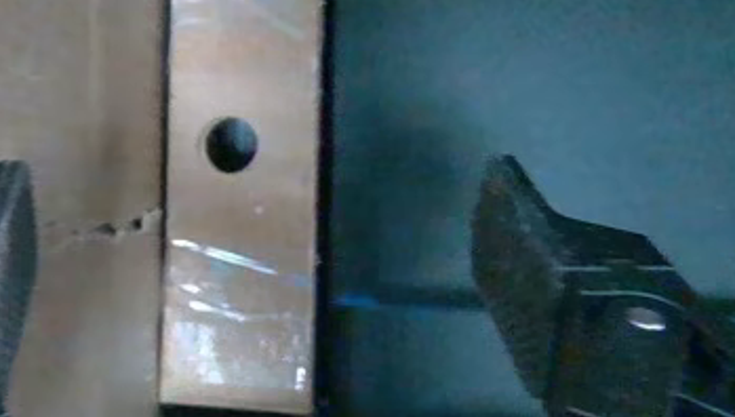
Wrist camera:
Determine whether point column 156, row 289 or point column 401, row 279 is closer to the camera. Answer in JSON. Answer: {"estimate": "point column 156, row 289"}
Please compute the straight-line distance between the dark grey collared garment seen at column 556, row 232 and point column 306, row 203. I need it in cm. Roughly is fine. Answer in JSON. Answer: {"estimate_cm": null}
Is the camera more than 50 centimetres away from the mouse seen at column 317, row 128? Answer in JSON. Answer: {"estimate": null}
